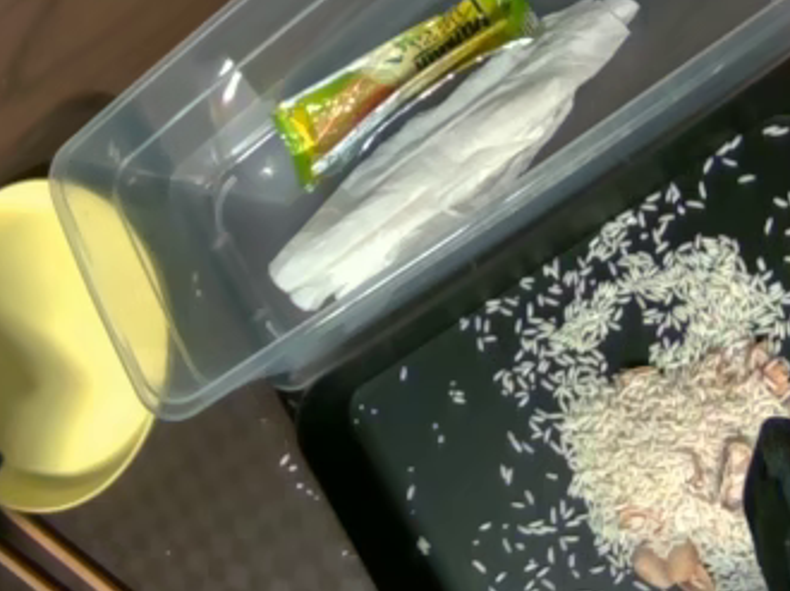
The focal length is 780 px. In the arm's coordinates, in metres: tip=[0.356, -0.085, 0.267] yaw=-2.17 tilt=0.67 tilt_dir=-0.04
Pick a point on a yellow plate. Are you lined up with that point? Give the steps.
Yellow plate: at (17, 367)
Spot straight below the gripper: (592, 351)
Gap right in the image ≈ -0.330 m
Gap up in the image ≈ -0.021 m
Image right, in the arm's axes = (cos(yaw), sin(yaw)) = (cos(-2.17), sin(-2.17)) = (-0.564, -0.826)
Image up, in the arm's axes = (-sin(yaw), cos(yaw)) = (0.826, -0.564)
Move = gap right × image right + gap up × image up = -0.330 × (-0.564, -0.826) + (-0.021) × (0.826, -0.564) = (0.169, 0.284) m
Goal = tip + move = (0.356, -0.085) + (0.169, 0.284) = (0.525, 0.199) m
Distance to move = √(0.169² + 0.284²) = 0.330 m
Lined up (within 0.02 m)? 0.330 ≥ 0.02, so no
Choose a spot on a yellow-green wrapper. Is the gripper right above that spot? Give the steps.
Yellow-green wrapper: at (321, 128)
Spot straight below the gripper: (592, 351)
Gap right in the image ≈ -0.122 m
Gap up in the image ≈ 0.104 m
Image right, in the arm's axes = (cos(yaw), sin(yaw)) = (cos(-2.17), sin(-2.17)) = (-0.564, -0.826)
Image up, in the arm's axes = (-sin(yaw), cos(yaw)) = (0.826, -0.564)
Move = gap right × image right + gap up × image up = -0.122 × (-0.564, -0.826) + 0.104 × (0.826, -0.564) = (0.155, 0.042) m
Goal = tip + move = (0.356, -0.085) + (0.155, 0.042) = (0.511, -0.043) m
Distance to move = √(0.155² + 0.042²) = 0.161 m
Lined up (within 0.02 m)? 0.161 ≥ 0.02, so no
